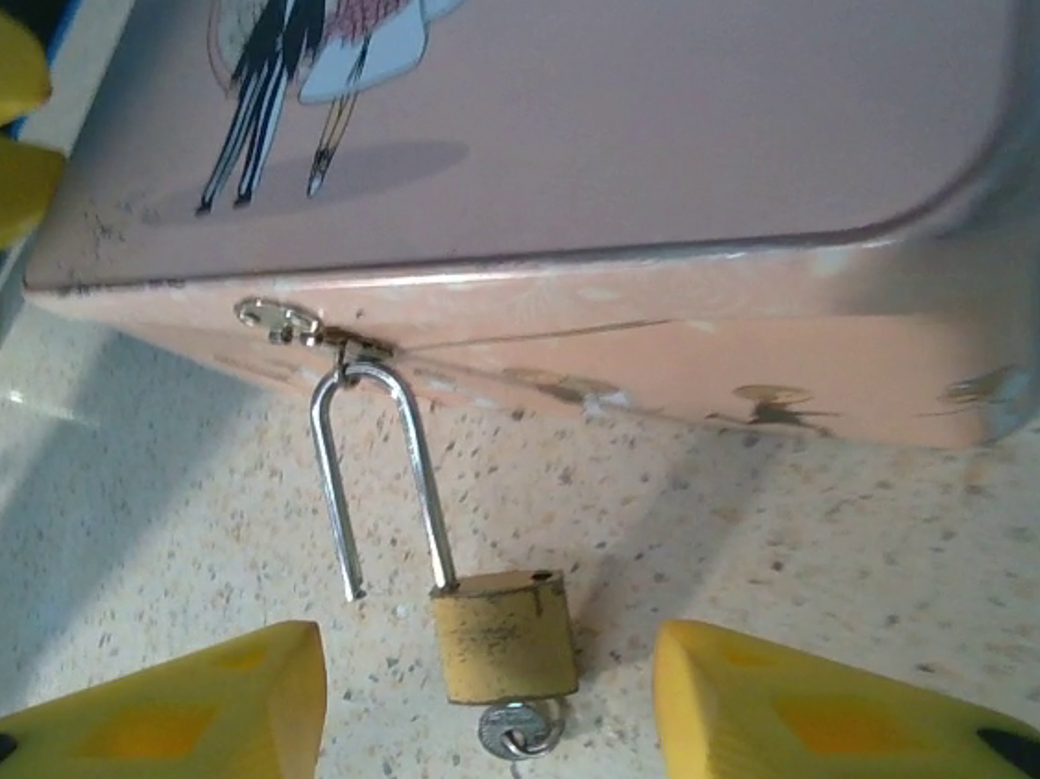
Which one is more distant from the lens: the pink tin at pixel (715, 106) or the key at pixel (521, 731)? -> For the pink tin at pixel (715, 106) versus the key at pixel (521, 731), the deeper object is the key.
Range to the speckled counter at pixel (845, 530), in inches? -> In this image, the depth of the speckled counter at pixel (845, 530) is roughly 5.6 inches.
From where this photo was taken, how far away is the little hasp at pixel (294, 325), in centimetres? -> In camera coordinates, the little hasp at pixel (294, 325) has a depth of 14.6 centimetres.
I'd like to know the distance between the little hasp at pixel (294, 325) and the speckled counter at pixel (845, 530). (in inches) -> From the little hasp at pixel (294, 325) to the speckled counter at pixel (845, 530) it is 4.6 inches.
